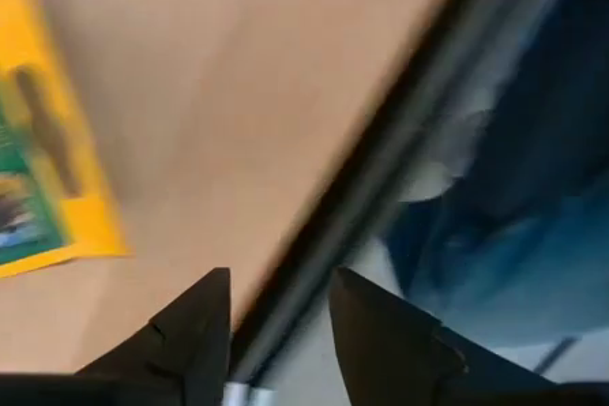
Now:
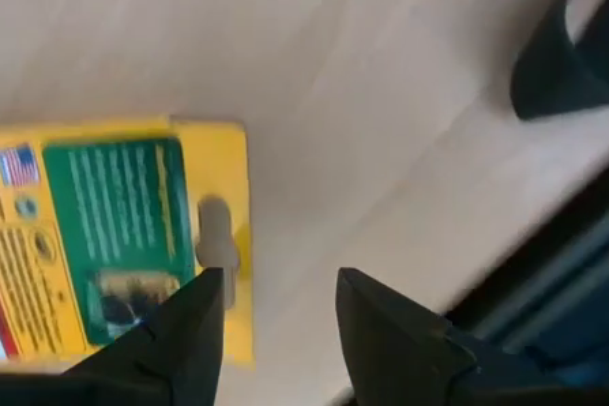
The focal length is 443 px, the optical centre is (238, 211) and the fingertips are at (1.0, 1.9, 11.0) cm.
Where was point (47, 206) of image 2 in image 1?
out of view
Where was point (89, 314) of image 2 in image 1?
out of view
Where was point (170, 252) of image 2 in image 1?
[4, 146]
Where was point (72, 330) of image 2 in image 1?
out of view
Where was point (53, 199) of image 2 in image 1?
out of view
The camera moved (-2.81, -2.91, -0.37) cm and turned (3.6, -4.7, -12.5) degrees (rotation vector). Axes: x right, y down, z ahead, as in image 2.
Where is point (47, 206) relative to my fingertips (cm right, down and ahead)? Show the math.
Match in image 1: out of view, so can't triangulate
Depth: about 11.0 cm
Right of the camera = (x - centre x) * depth / focal length = (47 - 238) * 11.0 / 443 = -4.7 cm
Down from the camera = (y - centre y) * depth / focal length = (206 - 211) * 11.0 / 443 = -0.1 cm
Offset = (right, down, depth) - fingertips = (-4.7, -0.1, 11.0) - (1.0, 1.9, 11.0) = (-5.7, -2.0, 0.0) cm
Between the fingers? no
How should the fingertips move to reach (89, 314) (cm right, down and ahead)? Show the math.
Match in image 1: out of view, so can't triangulate
Depth: about 12.2 cm
Right of the camera = (x - centre x) * depth / focal length = (89 - 238) * 12.2 / 443 = -4.1 cm
Down from the camera = (y - centre y) * depth / focal length = (314 - 211) * 12.2 / 443 = 2.8 cm
Offset = (right, down, depth) - fingertips = (-4.1, 2.8, 12.2) - (1.0, 1.9, 11.0) = (-5.1, 0.9, 1.2) cm
Between the fingers? no
